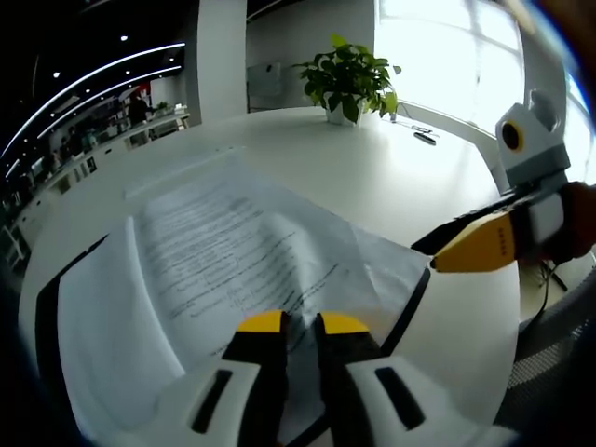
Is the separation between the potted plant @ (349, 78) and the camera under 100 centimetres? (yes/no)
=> yes
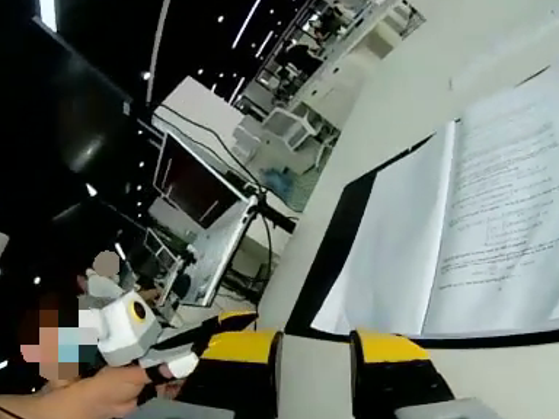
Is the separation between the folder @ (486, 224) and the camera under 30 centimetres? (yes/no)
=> yes
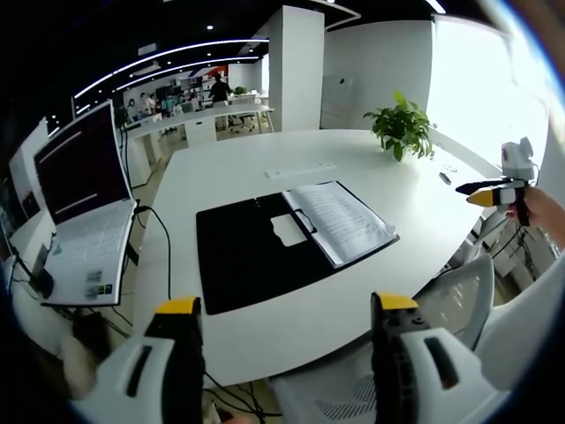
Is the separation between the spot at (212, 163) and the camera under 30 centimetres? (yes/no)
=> no
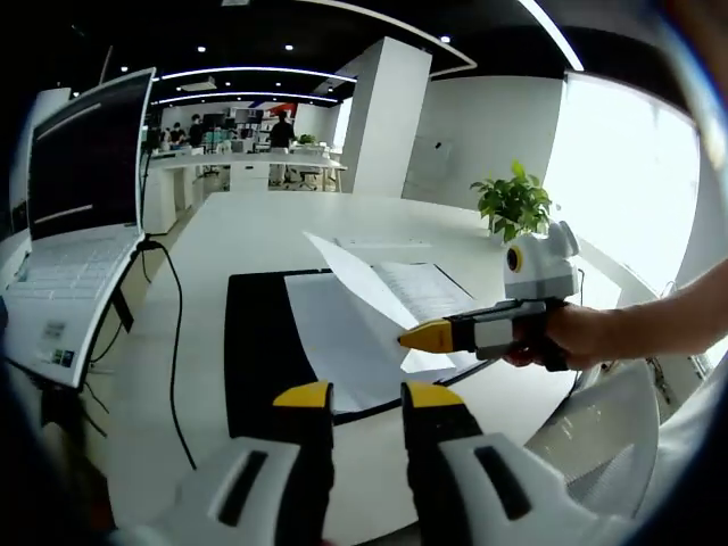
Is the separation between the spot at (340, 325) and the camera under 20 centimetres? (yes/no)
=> no
